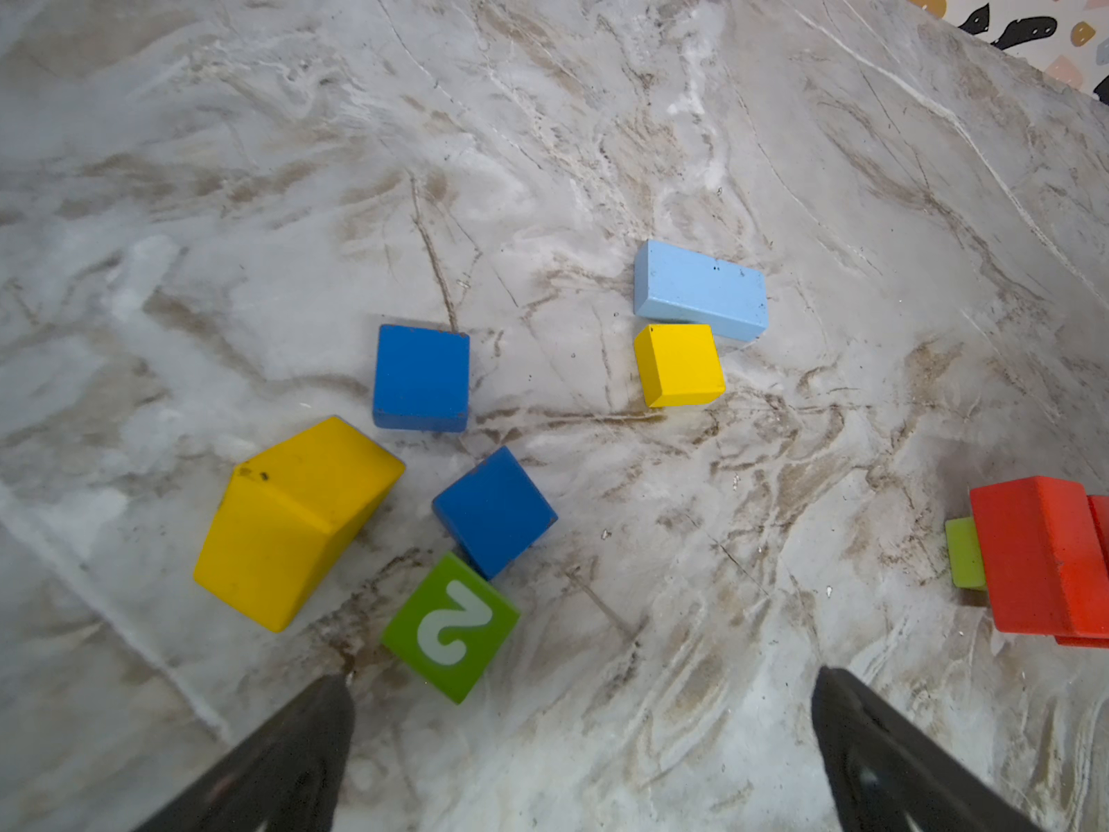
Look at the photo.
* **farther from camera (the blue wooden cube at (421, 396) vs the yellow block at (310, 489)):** the blue wooden cube
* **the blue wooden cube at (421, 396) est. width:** 2.9 centimetres
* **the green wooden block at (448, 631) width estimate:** 3.0 centimetres
